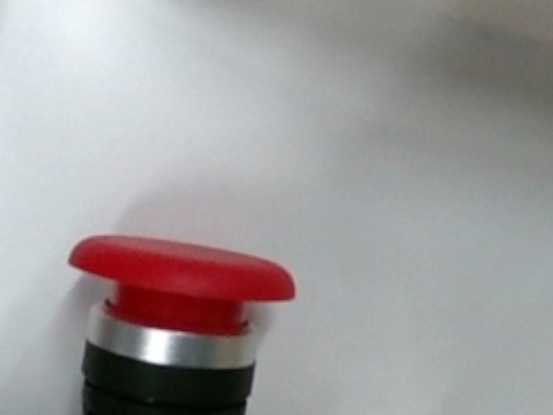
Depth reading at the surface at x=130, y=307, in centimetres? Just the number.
12.8

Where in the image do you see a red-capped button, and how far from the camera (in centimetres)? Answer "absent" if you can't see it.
x=176, y=391, 12.5 cm

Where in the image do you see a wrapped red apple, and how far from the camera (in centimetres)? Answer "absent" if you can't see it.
absent

